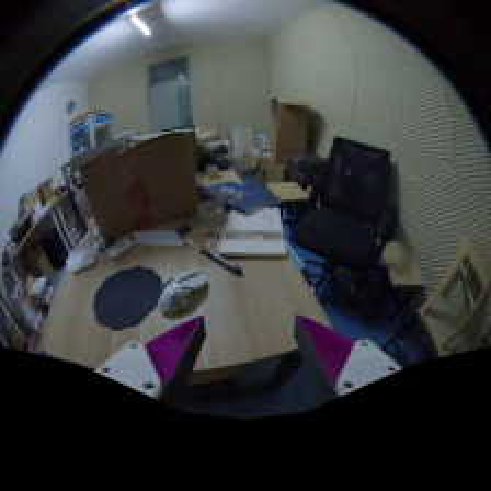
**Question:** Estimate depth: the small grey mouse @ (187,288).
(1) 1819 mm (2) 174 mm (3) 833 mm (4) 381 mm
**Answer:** 4

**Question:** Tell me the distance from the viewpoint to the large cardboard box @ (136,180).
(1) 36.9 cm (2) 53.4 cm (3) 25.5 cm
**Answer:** 2

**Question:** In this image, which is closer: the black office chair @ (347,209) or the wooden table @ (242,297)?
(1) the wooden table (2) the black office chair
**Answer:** 1

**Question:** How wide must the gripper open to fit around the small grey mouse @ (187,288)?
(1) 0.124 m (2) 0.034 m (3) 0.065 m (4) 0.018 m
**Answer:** 3

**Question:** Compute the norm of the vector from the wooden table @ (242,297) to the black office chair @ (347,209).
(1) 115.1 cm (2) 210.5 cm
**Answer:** 1

